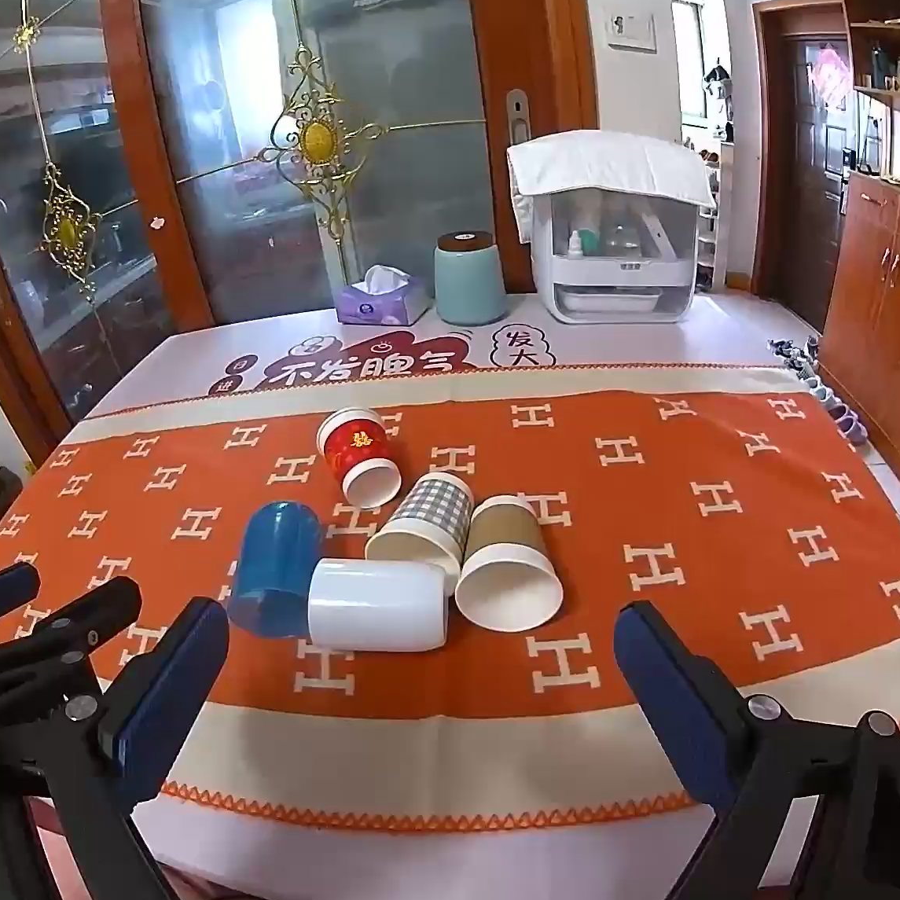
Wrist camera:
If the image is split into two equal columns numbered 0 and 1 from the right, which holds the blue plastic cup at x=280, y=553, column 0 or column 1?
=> column 1
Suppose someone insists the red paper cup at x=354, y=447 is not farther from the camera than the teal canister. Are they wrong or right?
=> right
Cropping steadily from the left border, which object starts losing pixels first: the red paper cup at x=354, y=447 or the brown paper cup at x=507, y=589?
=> the red paper cup
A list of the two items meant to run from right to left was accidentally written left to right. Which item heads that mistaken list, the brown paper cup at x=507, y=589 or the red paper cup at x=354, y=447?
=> the red paper cup
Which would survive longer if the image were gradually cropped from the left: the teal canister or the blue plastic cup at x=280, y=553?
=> the teal canister
